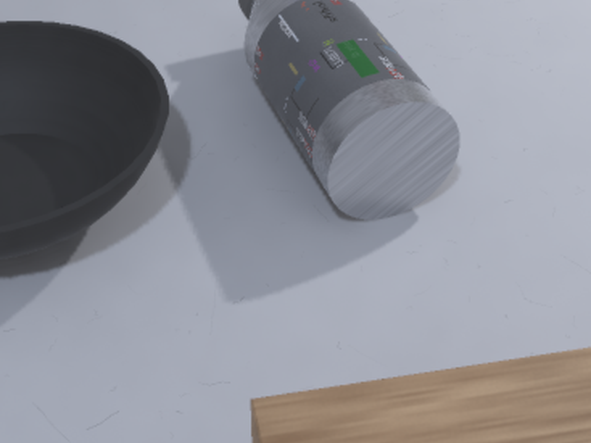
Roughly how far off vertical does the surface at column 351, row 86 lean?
Around 67 degrees.

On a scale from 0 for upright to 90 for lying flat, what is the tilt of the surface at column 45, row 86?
Around 40 degrees.

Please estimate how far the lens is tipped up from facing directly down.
Around 48 degrees.

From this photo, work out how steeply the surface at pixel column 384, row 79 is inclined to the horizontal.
Around 2 degrees.

